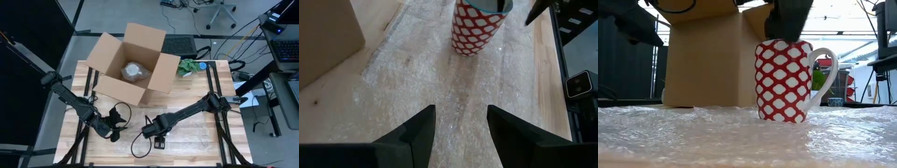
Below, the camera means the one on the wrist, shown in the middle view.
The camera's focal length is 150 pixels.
end effector tip to the bubble wrap at (453, 88) distance (centimetres)	14.0
